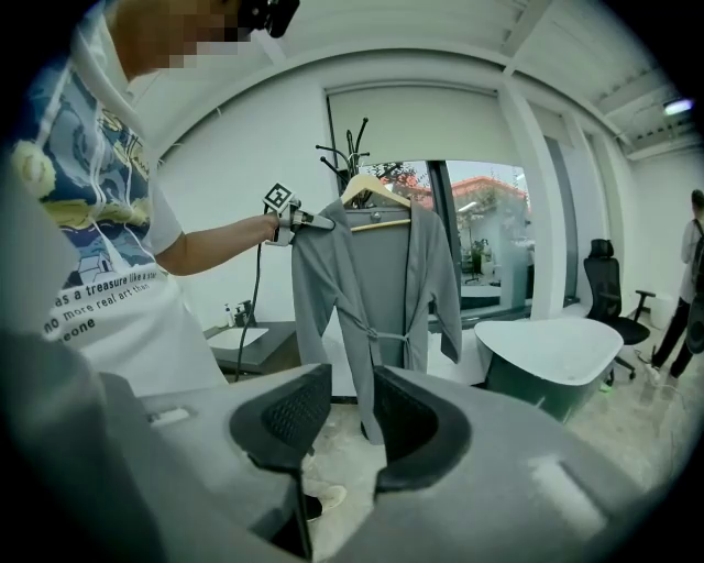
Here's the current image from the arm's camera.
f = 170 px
How far into the scene is pixel (274, 238), counting from the camera?
395 mm.

The whole robe near (375, 275) and pixel (274, 238): distance?
289 mm.

Next: the whole robe near (375, 275) or pixel (227, 280), which is closer to the camera?
The whole robe near (375, 275).

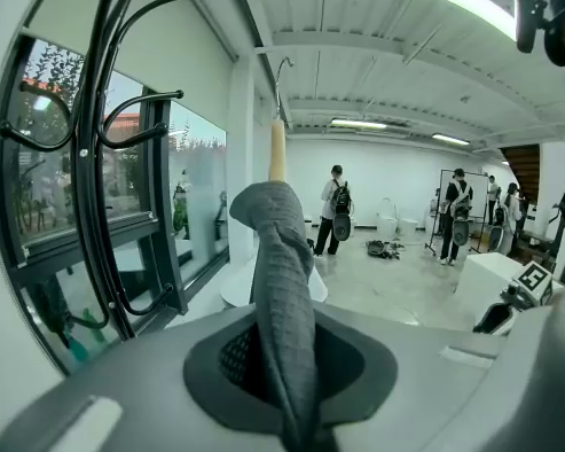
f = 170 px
How far into the scene is pixel (350, 256), counting from the camera?
2916 mm.

Pixel (347, 228) and pixel (182, 181): distance?
2336 mm.

Next: pixel (387, 267) or pixel (146, 226), which is closer to the camera?
Pixel (146, 226).

